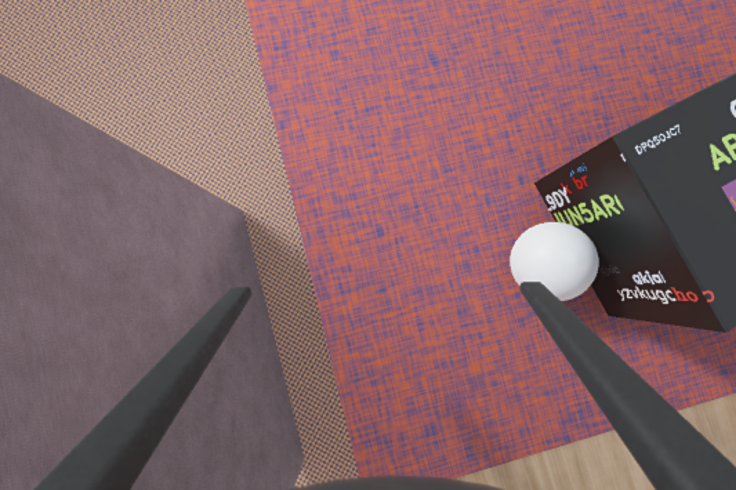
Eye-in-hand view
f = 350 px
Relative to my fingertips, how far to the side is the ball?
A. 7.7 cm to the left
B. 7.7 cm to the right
B.
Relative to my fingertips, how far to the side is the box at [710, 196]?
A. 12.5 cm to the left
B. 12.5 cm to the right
B.
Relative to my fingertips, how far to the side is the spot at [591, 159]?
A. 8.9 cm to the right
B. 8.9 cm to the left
A.
